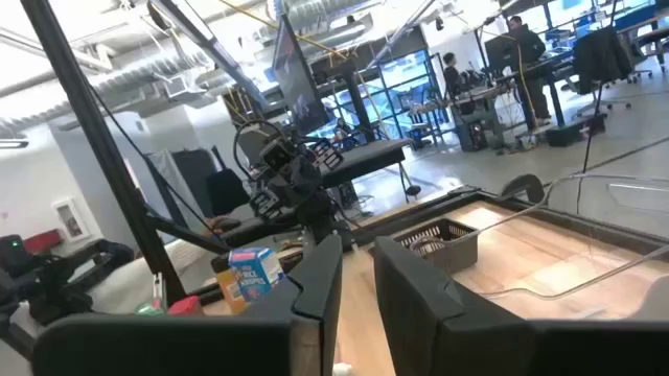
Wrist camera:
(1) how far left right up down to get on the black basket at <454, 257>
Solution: Relative to where the gripper currently aims, the black basket at <454, 257> lies 17.1 centimetres right and 21.7 centimetres down.
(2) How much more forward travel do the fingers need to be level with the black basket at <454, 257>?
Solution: Along where the gripper points, the separation between its tips and the black basket at <454, 257> is 34.4 centimetres.
